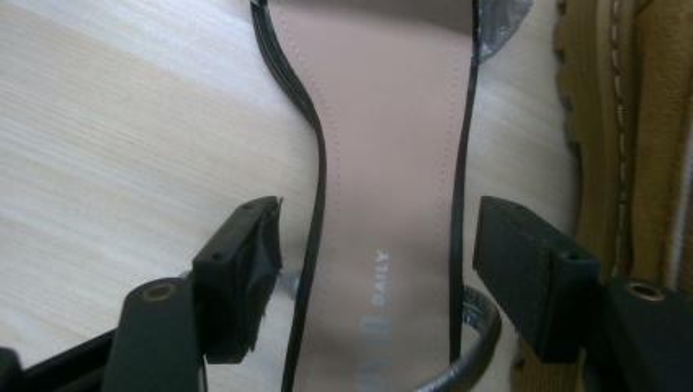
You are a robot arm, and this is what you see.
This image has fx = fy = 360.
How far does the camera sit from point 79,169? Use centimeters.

14.2

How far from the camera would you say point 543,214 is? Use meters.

0.152

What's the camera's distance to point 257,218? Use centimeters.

8.6

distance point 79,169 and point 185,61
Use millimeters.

61

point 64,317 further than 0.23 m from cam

Nope

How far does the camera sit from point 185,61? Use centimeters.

14.1

